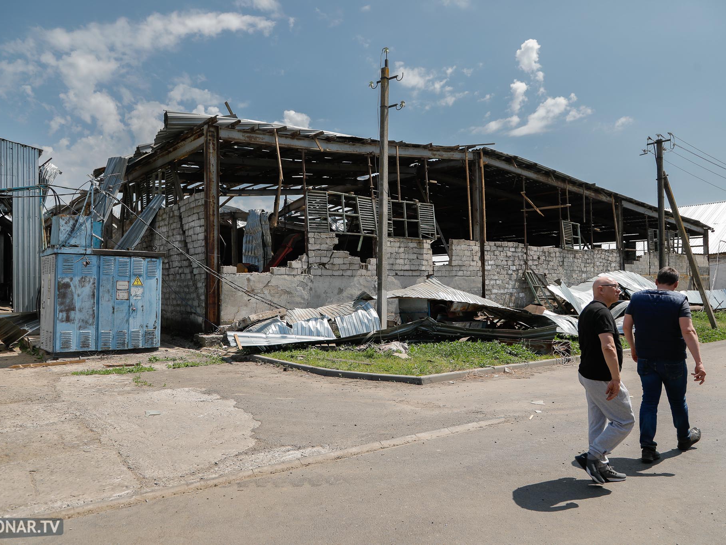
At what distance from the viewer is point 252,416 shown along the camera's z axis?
6007 millimetres

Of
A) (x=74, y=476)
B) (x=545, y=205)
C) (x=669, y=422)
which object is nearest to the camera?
(x=74, y=476)

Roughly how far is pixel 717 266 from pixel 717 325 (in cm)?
2309

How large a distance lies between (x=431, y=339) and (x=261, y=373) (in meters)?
4.72

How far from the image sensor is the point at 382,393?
7.43 m

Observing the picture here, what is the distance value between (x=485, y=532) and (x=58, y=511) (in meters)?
2.96

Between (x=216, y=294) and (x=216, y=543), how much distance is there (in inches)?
402

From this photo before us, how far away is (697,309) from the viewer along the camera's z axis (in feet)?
74.6

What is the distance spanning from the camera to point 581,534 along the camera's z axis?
305cm

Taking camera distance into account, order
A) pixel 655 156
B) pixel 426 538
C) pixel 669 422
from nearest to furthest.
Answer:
1. pixel 426 538
2. pixel 669 422
3. pixel 655 156

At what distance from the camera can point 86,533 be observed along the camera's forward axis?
3.19m

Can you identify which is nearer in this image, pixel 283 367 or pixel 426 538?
pixel 426 538

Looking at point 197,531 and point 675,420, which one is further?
point 675,420

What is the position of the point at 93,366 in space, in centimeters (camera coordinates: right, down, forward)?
(-530, 186, 967)

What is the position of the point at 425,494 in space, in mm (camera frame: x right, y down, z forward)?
(477, 1688, 3700)

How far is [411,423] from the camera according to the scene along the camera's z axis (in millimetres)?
5773

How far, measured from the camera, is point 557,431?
5.30 m

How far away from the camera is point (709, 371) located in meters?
9.03

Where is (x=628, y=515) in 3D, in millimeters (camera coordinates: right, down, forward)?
(1817, 1657, 3292)

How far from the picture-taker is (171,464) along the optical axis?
4.36 metres

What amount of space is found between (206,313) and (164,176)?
589 centimetres

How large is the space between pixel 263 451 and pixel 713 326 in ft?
56.0
